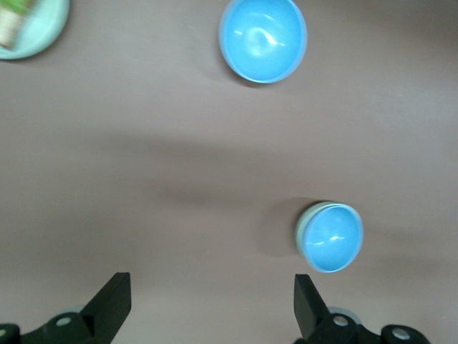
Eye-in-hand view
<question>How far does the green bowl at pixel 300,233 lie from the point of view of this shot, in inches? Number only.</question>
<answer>22.3</answer>
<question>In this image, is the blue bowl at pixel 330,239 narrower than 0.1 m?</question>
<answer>No.</answer>
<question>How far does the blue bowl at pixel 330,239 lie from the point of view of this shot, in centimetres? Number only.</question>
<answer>59.6</answer>
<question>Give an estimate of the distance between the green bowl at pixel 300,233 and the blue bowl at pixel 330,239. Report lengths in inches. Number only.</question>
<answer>3.2</answer>
